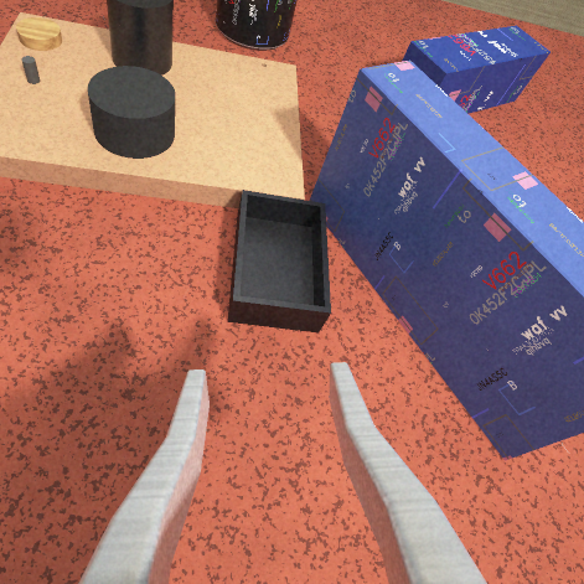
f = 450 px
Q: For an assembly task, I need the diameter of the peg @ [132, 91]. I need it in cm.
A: 4.8
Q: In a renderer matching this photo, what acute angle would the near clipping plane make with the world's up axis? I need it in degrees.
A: 55
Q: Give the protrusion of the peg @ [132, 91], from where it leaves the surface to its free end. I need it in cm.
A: 2.8
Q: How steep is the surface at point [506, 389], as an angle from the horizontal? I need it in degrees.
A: 90
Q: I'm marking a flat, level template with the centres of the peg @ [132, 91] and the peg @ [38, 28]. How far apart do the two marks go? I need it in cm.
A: 10.9
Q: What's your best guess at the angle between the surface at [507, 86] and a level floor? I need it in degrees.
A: 90
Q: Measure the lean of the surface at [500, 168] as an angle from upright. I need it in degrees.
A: 90
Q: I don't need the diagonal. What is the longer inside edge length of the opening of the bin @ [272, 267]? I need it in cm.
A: 7.0
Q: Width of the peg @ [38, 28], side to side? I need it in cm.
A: 2.7
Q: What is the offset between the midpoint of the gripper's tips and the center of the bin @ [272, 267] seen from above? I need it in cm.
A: 10.7
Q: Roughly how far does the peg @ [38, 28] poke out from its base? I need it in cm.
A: 0.8
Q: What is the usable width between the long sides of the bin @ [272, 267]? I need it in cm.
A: 4.4
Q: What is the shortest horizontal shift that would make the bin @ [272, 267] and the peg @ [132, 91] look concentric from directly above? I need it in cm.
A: 12.3
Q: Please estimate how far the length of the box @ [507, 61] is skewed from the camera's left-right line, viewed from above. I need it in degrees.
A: 33
